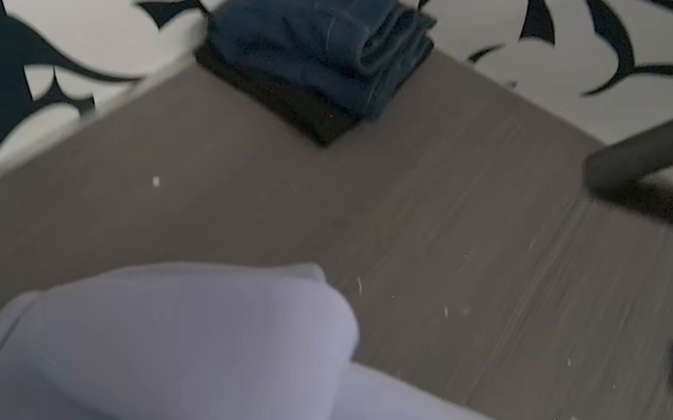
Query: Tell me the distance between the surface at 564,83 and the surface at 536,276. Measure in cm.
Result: 28.5 cm
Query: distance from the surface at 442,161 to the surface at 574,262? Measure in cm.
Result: 14.3 cm
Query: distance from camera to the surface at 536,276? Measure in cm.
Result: 54.7 cm
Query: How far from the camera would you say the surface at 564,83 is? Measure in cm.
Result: 72.2 cm
